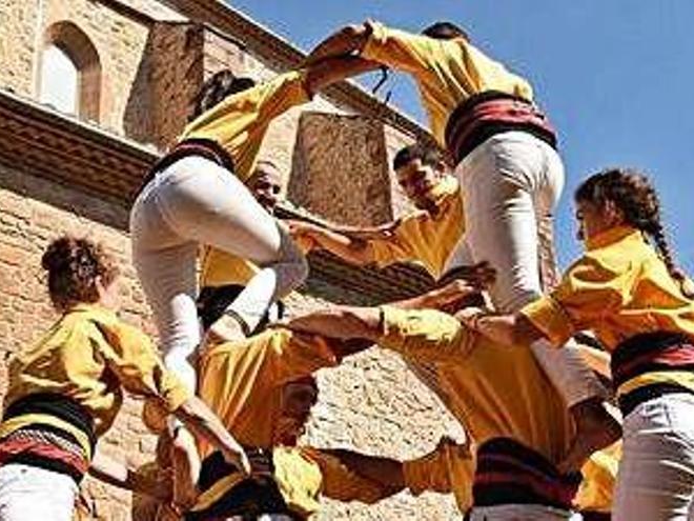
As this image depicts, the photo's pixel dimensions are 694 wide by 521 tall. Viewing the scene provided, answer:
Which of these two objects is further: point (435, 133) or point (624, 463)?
point (435, 133)

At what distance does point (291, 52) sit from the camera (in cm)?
1975

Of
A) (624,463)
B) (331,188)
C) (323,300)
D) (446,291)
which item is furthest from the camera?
(331,188)

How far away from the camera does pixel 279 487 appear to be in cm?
407

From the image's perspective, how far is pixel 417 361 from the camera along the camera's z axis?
14.2 ft

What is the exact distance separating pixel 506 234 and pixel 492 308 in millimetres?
265

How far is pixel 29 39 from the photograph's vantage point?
14.6 m

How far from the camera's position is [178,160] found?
484cm

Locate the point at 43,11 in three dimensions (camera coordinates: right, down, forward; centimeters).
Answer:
(-383, -314, 1591)

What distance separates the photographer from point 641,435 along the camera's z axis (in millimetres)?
3545

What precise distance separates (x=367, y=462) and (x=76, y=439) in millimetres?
1143

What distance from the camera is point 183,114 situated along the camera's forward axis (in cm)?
1592

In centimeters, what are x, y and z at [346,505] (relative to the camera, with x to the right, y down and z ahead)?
(-1, 249, 1279)

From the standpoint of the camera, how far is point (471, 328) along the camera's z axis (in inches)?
153

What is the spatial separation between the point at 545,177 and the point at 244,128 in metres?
1.27

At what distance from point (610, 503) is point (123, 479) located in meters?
1.68

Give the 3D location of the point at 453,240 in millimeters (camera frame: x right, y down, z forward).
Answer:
(436, -82, 5143)

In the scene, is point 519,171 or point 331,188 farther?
point 331,188

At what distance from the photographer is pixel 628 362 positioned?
12.4ft

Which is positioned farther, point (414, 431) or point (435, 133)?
point (414, 431)

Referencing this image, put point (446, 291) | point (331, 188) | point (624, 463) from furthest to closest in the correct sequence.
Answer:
point (331, 188) → point (446, 291) → point (624, 463)

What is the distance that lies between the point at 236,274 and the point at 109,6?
12.8m

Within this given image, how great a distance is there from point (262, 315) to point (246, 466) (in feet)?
2.80
